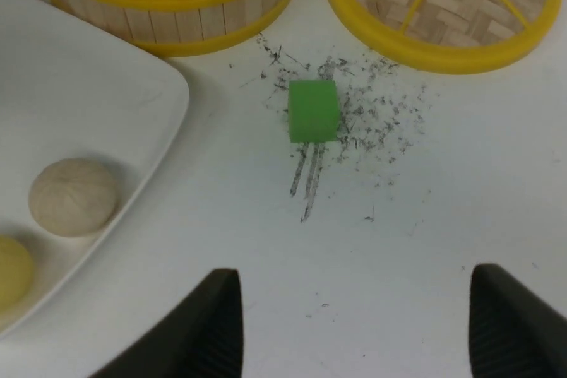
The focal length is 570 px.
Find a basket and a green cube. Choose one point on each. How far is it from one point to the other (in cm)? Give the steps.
Basket: pixel (185, 3), depth: about 41.7 cm
Green cube: pixel (312, 93), depth: about 41.9 cm
Gap in the image plane: about 11.2 cm
Depth gap = 41.9 - 41.7 = 0.2 cm
Straight-line distance = sqrt(gap in the image plane^2 + depth gap^2) = sqrt(11.2^2 + 0.2^2) = 11.2 cm
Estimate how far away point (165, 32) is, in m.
0.439
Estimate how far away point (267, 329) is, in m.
0.366
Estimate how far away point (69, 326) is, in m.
0.354
